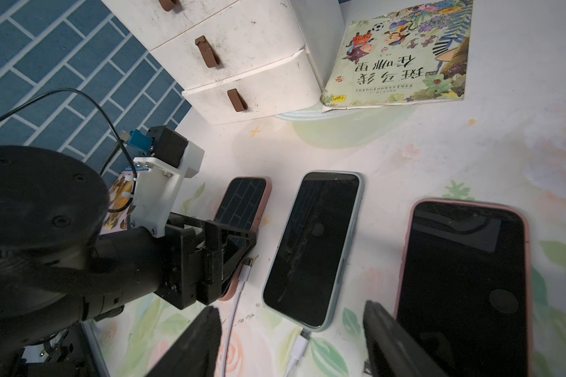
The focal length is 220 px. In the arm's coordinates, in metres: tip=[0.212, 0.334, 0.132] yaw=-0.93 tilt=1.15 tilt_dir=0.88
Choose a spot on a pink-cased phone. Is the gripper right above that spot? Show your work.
Pink-cased phone: pixel (434, 200)
Spot straight below the gripper: (357, 336)
Gap right in the image ≈ 0.087 m
Gap up in the image ≈ 0.093 m
Image right, in the arm's axes = (cos(yaw), sin(yaw)) = (cos(-0.93), sin(-0.93)) = (0.598, -0.802)
Image up, in the arm's axes = (-sin(yaw), cos(yaw)) = (0.802, 0.598)
Move = gap right × image right + gap up × image up = 0.087 × (0.598, -0.802) + 0.093 × (0.802, 0.598) = (0.127, -0.014) m
New position = tip + move = (0.212, 0.334) + (0.127, -0.014) = (0.339, 0.320) m
Length of the move = √(0.127² + (-0.014)²) = 0.128 m
Lined up (within 0.02 m)? 0.128 ≥ 0.02, so no
